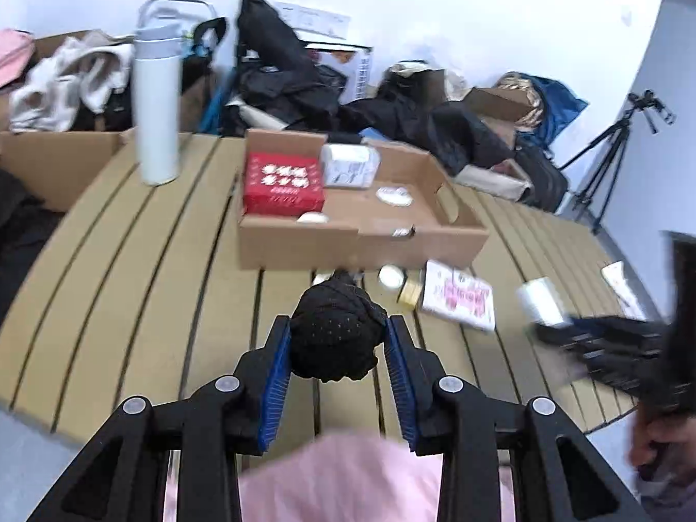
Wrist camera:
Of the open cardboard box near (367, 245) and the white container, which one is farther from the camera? The more distant is the white container.
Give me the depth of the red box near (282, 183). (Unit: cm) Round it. The camera is 42cm from the red box near (282, 183).
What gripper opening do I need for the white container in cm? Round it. About 9cm, judging by the image.
